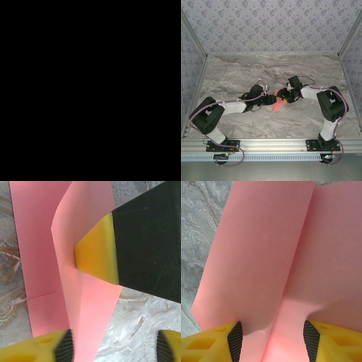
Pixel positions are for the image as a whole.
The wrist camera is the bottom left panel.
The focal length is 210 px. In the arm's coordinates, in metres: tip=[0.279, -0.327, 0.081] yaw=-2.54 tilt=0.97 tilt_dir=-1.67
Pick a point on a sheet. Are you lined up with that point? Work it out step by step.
Sheet: pixel (77, 234)
Spot straight below the gripper: (45, 331)
Gap right in the picture ≈ 0.013 m
Gap up in the picture ≈ 0.067 m
Picture right, in the arm's axes = (cos(yaw), sin(yaw)) = (cos(-2.54), sin(-2.54)) = (-0.824, -0.566)
Picture up, in the arm's axes = (-sin(yaw), cos(yaw)) = (0.566, -0.824)
Move = gap right × picture right + gap up × picture up = 0.013 × (-0.824, -0.566) + 0.067 × (0.566, -0.824) = (0.027, -0.063) m
Target = tip + move = (0.279, -0.327) + (0.027, -0.063) = (0.306, -0.390) m
Length of the move = √(0.027² + (-0.063)²) = 0.069 m
Lined up (within 0.02 m)? 0.069 ≥ 0.02, so no
